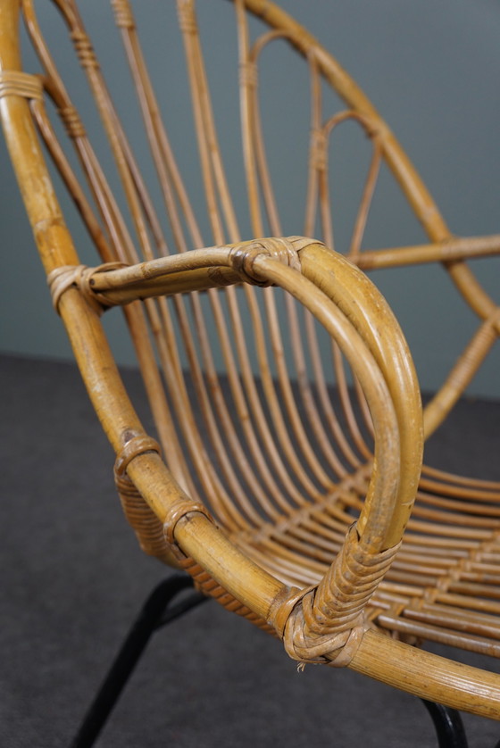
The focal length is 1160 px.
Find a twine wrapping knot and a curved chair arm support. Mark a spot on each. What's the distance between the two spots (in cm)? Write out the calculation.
Twine wrapping knot: pixel (332, 607), depth ≈ 64.8 cm
Curved chair arm support: pixel (376, 379), depth ≈ 59.7 cm
Difference in the image plane ≈ 12.9 cm
Depth difference = 64.8 - 59.7 = 5.1 cm
Straight-line distance = √(difference in the image plane² + depth difference²) = √(12.9² + 5.1²) = 13.9 cm
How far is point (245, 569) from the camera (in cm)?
70.4
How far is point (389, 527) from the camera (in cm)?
62.1
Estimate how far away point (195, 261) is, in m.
0.702
